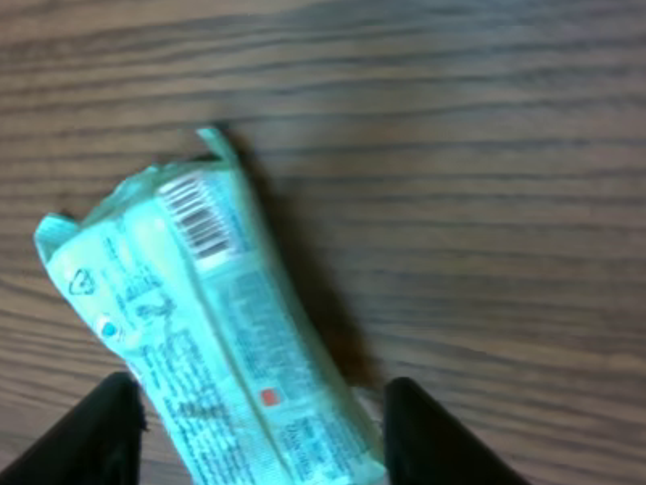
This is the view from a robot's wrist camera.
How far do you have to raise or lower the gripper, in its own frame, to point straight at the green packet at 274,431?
down by 4.5 centimeters

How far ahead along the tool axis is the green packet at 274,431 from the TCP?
3.5 centimeters

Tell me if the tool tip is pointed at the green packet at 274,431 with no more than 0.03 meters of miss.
no

